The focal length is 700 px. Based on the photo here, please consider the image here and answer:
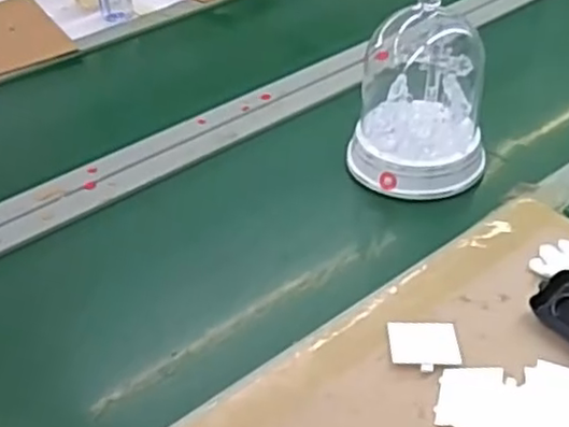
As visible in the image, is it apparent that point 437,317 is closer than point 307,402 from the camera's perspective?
No

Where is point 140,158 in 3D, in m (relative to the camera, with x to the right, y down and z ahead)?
(-0.179, -0.068, 0.861)

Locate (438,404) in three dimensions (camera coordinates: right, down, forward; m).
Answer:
(0.121, 0.151, 0.558)

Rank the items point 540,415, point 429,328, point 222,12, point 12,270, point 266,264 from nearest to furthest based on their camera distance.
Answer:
point 540,415 < point 429,328 < point 12,270 < point 266,264 < point 222,12

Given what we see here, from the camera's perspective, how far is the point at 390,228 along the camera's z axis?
0.848m

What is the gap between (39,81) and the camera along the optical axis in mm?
1076

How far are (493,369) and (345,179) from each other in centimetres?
34.3

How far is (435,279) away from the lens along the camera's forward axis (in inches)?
27.36

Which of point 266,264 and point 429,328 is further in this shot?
point 266,264

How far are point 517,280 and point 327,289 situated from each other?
0.251 metres

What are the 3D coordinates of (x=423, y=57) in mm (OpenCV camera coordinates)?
(157, -177, 805)

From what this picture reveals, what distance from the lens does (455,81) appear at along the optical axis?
769 millimetres

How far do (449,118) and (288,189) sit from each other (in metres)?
0.203

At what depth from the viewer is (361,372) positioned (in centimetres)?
58.6

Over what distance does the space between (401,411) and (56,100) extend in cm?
75.8

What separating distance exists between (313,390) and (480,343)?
15.4 cm

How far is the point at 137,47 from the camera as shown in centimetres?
119.0

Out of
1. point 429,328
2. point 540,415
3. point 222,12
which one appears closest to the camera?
point 540,415

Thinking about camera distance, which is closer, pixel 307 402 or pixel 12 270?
pixel 307 402

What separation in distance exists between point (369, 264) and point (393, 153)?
14.2cm

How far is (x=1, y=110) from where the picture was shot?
1033mm

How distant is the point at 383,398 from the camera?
568 mm

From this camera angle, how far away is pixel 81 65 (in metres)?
1.114
